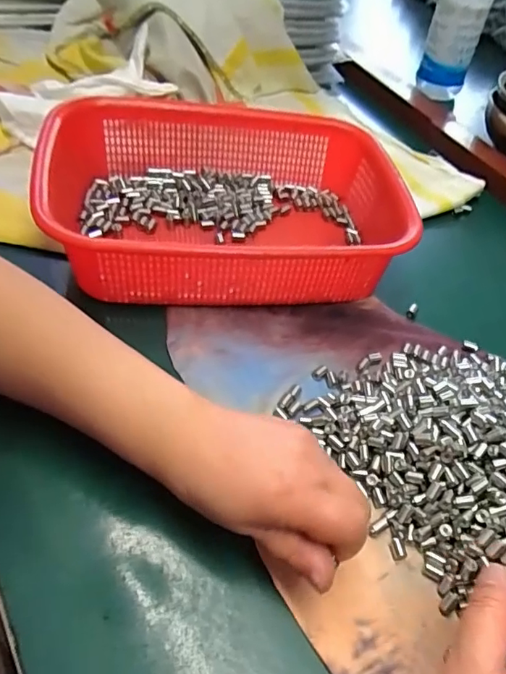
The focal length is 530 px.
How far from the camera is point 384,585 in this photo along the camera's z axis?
28.7 cm

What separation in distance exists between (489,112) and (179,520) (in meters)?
0.627

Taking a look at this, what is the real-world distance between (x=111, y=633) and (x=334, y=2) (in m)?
0.740

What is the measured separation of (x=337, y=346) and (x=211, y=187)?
21.3 cm

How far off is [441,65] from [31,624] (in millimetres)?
800

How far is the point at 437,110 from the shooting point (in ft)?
2.560

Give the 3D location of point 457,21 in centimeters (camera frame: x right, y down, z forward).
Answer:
(26.5, -40.0, 69.8)

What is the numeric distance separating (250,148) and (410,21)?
0.779 meters

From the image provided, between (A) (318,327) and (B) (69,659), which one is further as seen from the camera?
(A) (318,327)

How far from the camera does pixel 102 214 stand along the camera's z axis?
47.9 cm

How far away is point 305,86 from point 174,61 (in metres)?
0.216

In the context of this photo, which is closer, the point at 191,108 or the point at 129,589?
the point at 129,589

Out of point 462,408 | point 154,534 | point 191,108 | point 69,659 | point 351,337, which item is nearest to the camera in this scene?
point 69,659

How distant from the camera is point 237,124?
0.523 metres

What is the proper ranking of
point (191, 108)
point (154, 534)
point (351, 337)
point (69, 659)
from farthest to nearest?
point (191, 108)
point (351, 337)
point (154, 534)
point (69, 659)

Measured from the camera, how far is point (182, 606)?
0.271m

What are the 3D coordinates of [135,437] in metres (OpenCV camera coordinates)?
(-0.059, 0.053, 0.273)

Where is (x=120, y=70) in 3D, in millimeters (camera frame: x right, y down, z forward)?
(-131, -266, 580)

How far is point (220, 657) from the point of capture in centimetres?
25.7

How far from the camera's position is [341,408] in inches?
14.19

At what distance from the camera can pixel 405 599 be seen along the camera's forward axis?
0.928 ft

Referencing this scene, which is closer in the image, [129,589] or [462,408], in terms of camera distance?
[129,589]

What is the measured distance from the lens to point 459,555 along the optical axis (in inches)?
11.41
